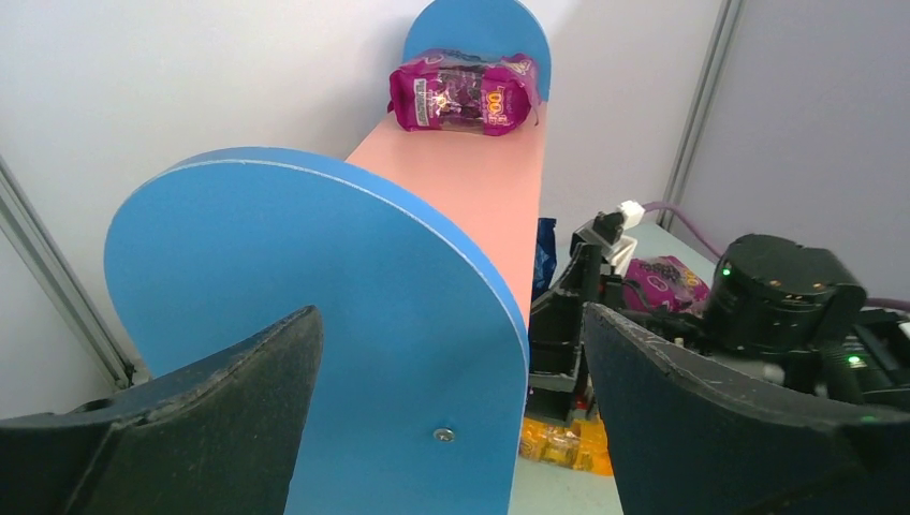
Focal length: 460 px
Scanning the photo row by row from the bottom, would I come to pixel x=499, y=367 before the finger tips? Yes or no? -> yes
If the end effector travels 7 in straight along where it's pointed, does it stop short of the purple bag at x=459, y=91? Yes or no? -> yes
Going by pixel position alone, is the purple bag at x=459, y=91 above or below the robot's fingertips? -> above
